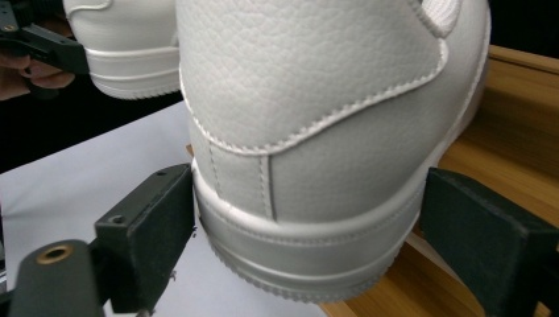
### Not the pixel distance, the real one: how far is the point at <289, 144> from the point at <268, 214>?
2.2 centimeters

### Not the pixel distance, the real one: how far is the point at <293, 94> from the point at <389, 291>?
28.9 centimeters

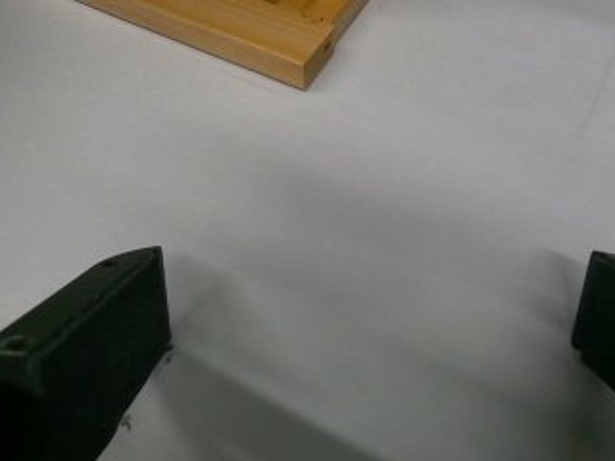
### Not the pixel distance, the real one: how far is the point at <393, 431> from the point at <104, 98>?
12.3 centimeters

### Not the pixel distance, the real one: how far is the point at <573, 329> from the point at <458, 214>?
3.7 centimeters

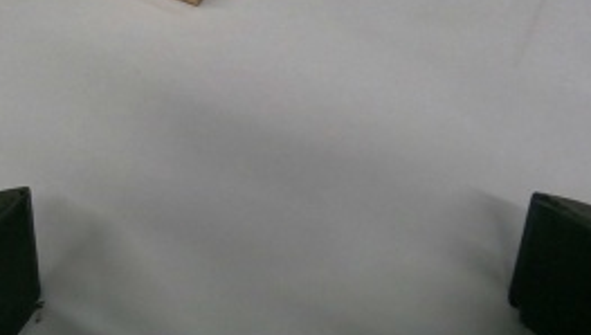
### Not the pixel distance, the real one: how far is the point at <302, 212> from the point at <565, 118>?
6.7 centimeters

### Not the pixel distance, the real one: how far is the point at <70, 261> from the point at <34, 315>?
1.2 centimeters

